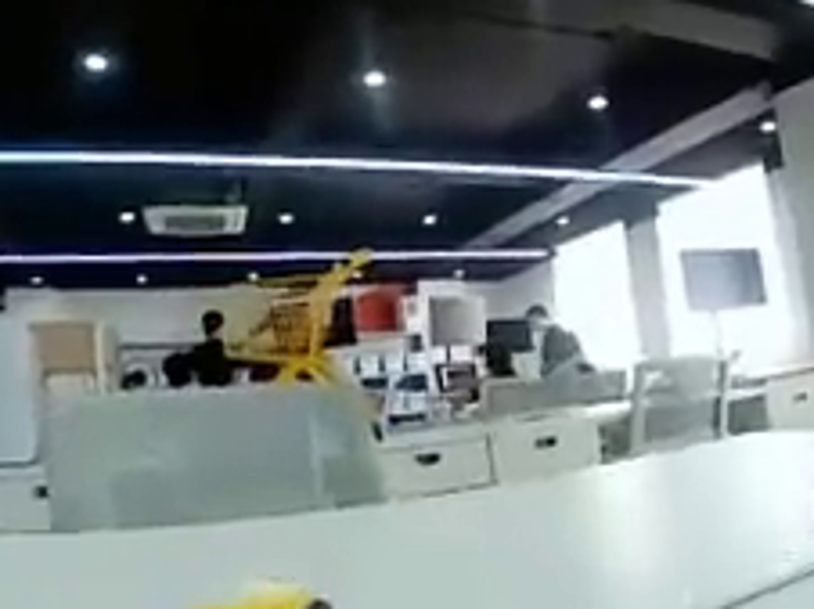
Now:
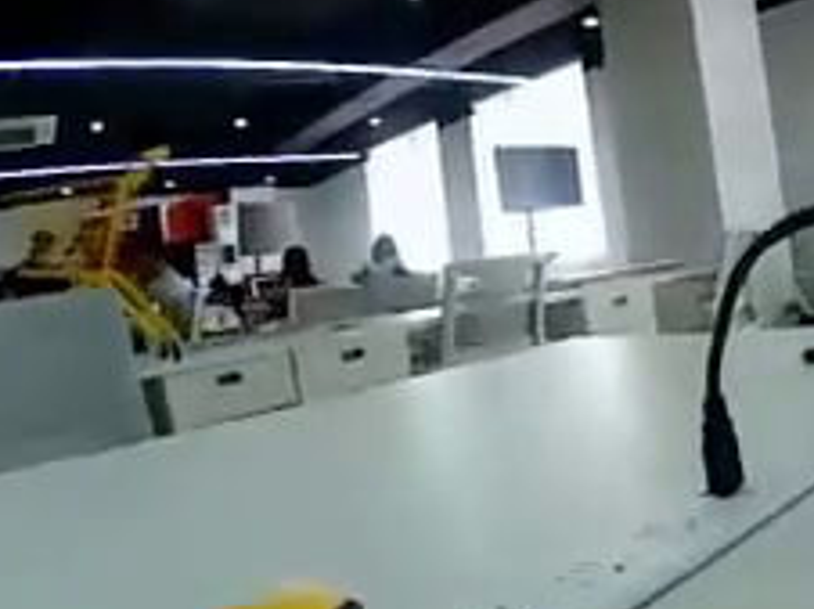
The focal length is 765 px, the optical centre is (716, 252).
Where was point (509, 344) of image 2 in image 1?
[693, 437]
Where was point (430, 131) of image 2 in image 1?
[617, 231]
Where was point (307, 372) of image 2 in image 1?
[503, 457]
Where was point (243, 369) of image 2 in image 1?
[441, 451]
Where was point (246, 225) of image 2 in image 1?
[438, 317]
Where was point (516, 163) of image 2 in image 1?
[702, 264]
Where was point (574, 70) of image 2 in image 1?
[756, 172]
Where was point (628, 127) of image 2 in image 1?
[809, 228]
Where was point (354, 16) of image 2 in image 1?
[540, 123]
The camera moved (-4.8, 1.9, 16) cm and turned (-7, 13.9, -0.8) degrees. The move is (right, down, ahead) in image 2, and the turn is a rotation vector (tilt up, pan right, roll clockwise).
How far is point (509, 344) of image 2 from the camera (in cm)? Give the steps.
Same point in image 1: (693, 437)
Lens distortion: small
Without the rotation = (693, 437) rotated by (7, -13.9, 0.8) degrees = (503, 343)
Disparity in x = 503 - 509 = -6 px, too small to triangulate
Depth by eye ≈ 265.1 cm
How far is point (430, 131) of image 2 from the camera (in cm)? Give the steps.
Same point in image 1: (617, 231)
Lens distortion: too large to triangulate
Depth by eye ≈ 623.5 cm
